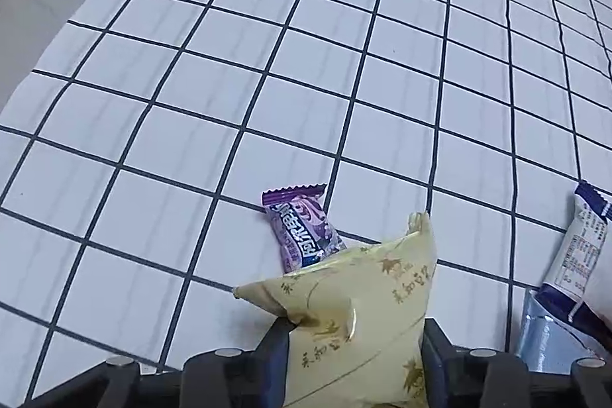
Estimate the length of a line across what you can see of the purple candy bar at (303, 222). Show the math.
Real span ≈ 2.4 cm
Opposite edges: (274, 233), (327, 215)
Span in the image = √((327 − 274)² + (233 − 215)²) = 56 px
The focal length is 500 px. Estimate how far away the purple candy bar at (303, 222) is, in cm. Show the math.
Distance = focal length × real span ÷ span in the image = 500 × 2.4 ÷ 56 = 21.4 cm
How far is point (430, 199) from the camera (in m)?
0.240
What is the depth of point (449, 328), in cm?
21.2
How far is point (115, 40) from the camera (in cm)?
23.5
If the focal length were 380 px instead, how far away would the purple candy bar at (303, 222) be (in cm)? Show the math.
Distance = focal length × real span ÷ span in the image = 380 × 2.4 ÷ 56 = 16.3 cm
